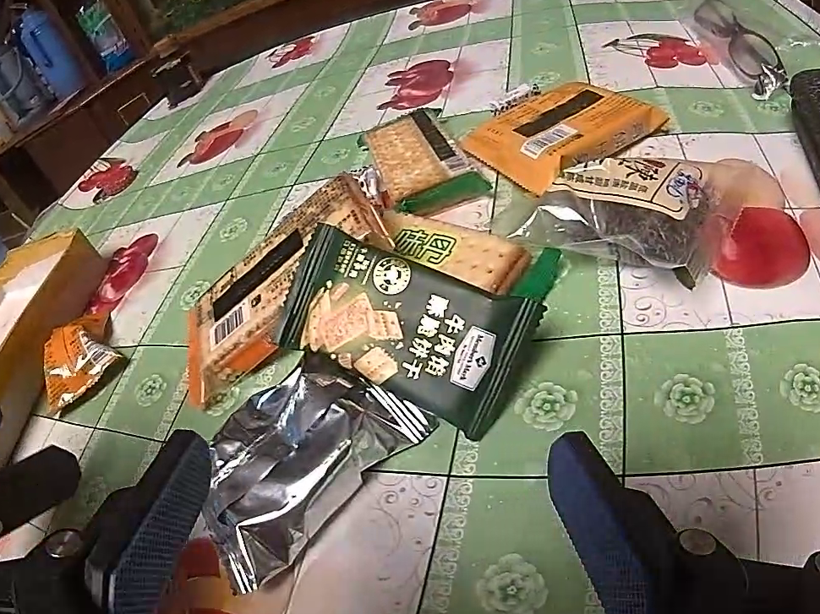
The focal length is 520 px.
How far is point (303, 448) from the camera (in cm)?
17.6
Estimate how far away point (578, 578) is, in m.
0.13
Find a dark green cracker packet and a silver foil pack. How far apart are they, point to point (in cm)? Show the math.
Dark green cracker packet: pixel (445, 343), depth ~ 17.9 cm
Silver foil pack: pixel (289, 457), depth ~ 17.6 cm
Gap across the image ~ 6.8 cm
Depth gap = 17.9 - 17.6 = 0.3 cm
Distance = sqrt(gap across the image**2 + depth gap**2) = sqrt(6.8**2 + 0.3**2) = 6.8 cm
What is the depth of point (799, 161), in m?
0.20
